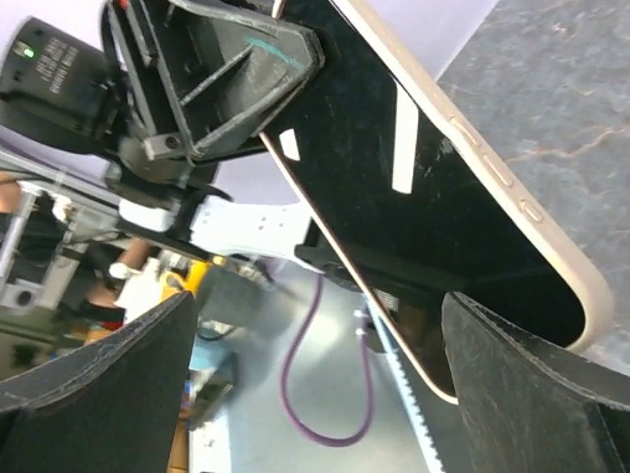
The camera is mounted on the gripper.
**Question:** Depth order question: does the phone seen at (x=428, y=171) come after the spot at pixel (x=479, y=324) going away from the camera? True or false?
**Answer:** true

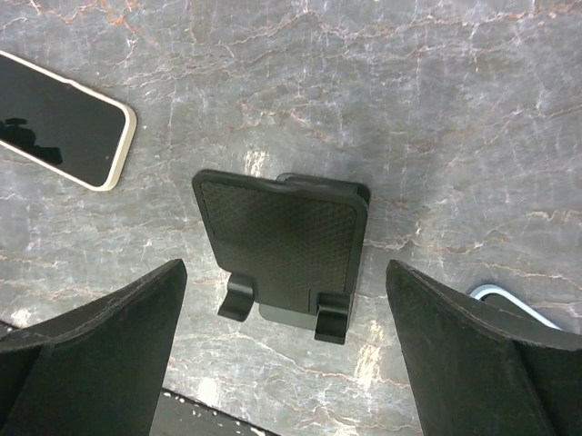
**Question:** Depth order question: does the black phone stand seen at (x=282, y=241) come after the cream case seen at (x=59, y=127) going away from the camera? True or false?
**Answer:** false

